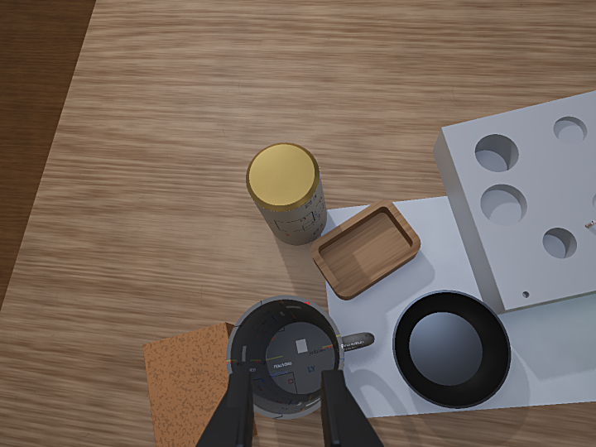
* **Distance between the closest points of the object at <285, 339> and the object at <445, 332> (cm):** 2.3
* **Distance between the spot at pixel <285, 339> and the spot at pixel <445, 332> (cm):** 16.1
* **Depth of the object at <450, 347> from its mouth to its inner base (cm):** 2.5
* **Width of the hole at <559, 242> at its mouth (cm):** 2.9
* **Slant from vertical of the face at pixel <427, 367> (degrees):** 90
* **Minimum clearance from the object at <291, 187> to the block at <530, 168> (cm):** 13.3
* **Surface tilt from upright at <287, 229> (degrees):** 0
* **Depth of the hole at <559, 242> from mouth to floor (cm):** 2.4
